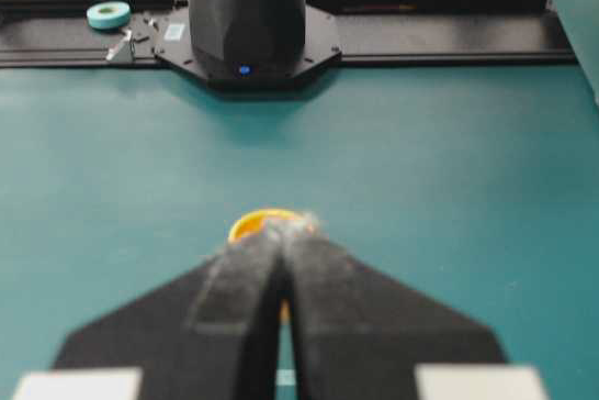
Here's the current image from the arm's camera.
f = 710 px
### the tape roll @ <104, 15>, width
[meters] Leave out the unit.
0.050

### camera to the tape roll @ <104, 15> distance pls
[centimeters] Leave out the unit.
84.1

